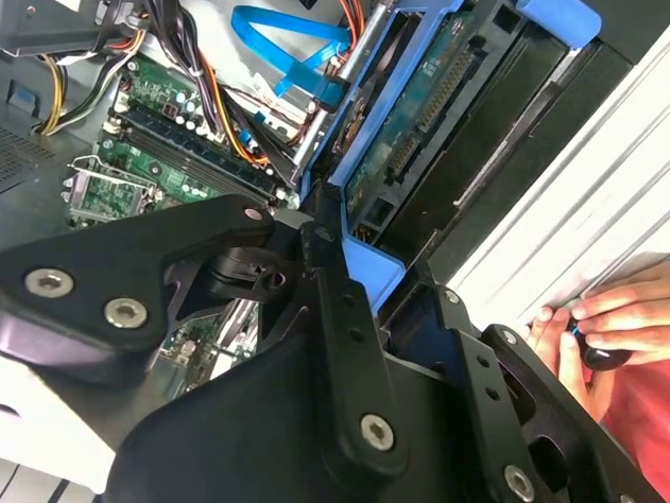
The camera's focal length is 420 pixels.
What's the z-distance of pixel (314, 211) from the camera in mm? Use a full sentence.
Along the camera's viewing axis, pixel (314, 211) is 136 mm out.
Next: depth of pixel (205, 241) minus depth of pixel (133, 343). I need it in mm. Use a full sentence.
Compared with pixel (133, 343), pixel (205, 241) is farther from the lens by 30 mm.
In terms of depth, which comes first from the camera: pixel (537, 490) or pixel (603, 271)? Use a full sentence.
In this photo, of pixel (537, 490) and pixel (603, 271), the one closer to the camera is pixel (537, 490).
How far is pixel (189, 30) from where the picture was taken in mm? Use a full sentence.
Seen from the camera, pixel (189, 30) lies at a depth of 265 mm.
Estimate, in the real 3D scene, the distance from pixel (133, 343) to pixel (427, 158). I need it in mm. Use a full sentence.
A straight line from pixel (133, 343) to pixel (427, 158) would be 98 mm long.
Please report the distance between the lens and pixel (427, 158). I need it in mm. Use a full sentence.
The image puts pixel (427, 158) at a depth of 129 mm.
